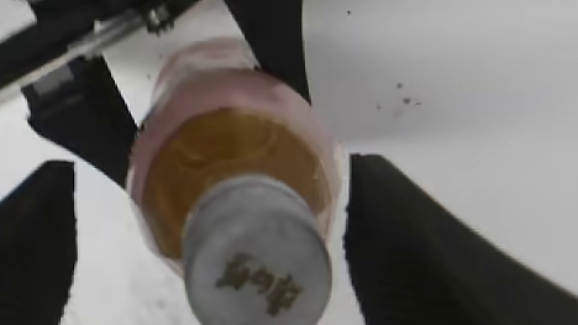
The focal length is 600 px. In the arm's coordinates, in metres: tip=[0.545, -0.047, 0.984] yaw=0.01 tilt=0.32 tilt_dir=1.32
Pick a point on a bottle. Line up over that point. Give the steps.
Bottle: pixel (236, 143)
Going straight down, the gripper lands at: (215, 204)
Gap right in the picture ≈ 0.008 m
Gap up in the picture ≈ 0.007 m
Picture right, in the arm's axes = (cos(yaw), sin(yaw)) = (cos(0.01), sin(0.01)) = (1.000, 0.010)
Picture up, in the arm's axes = (-sin(yaw), cos(yaw)) = (-0.010, 1.000)
Move = gap right · picture right + gap up · picture up = 0.008 · (1.000, 0.010) + 0.007 · (-0.010, 1.000) = (0.008, 0.007) m
New position = tip + move = (0.545, -0.047) + (0.008, 0.007) = (0.553, -0.040) m
Distance to move = √(0.008² + 0.007²) = 0.011 m
Already lined up (within 0.02 m)? 0.011 < 0.02, so yes
